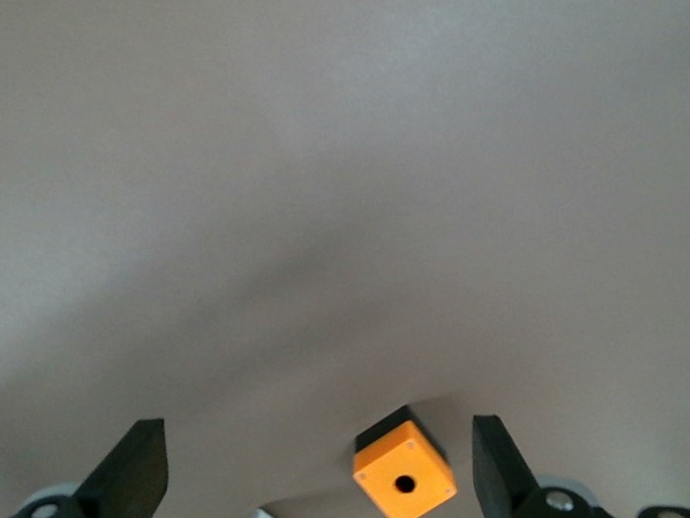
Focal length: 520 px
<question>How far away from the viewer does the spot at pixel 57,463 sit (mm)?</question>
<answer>599 millimeters</answer>
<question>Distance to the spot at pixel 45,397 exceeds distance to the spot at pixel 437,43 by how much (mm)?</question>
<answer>109 millimeters</answer>
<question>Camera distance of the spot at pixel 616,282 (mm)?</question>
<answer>522 millimeters</answer>
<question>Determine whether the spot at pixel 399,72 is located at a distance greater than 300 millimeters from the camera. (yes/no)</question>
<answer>yes</answer>
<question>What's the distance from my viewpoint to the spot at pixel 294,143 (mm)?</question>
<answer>501 millimeters</answer>
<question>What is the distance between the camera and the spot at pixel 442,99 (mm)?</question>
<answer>484 millimeters</answer>
